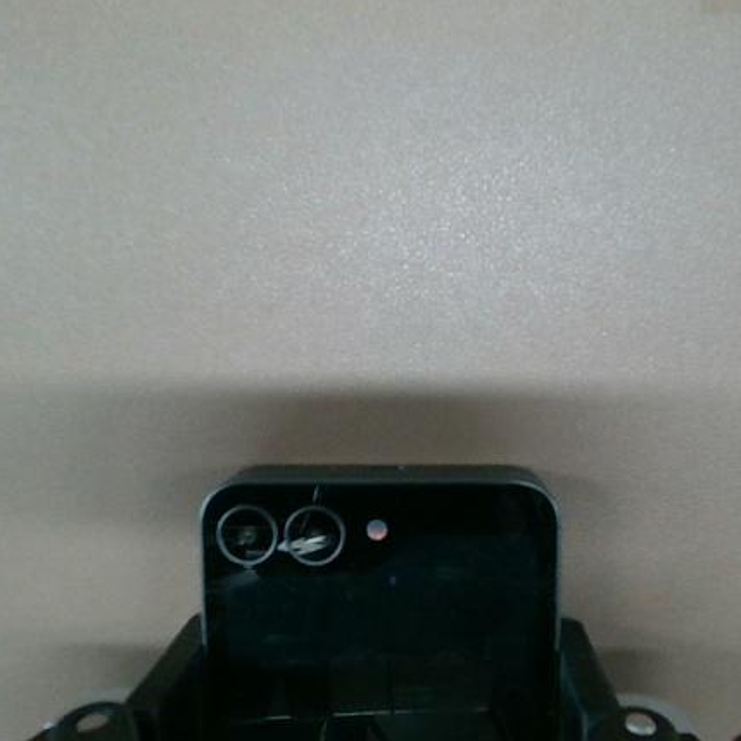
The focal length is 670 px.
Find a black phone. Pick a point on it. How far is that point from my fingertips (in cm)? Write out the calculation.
Where the fingertips would meet: pixel (386, 644), depth ≈ 16.4 cm
Black phone: pixel (382, 598), depth ≈ 12.6 cm
Forward = object depth − fingertip depth = 12.6 − 16.4 = -3.8 cm
Right of the fingertips ≈ 0.2 cm
Down from the fingertips ≈ -2.3 cm
Straight-line distance = √(forward² + right² + down²) = √((-3.8)² + 0.2² + (-2.3)²) = 4.4 cm
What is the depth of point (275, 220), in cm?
13.9
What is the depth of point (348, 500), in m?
0.12
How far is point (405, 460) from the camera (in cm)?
14.4
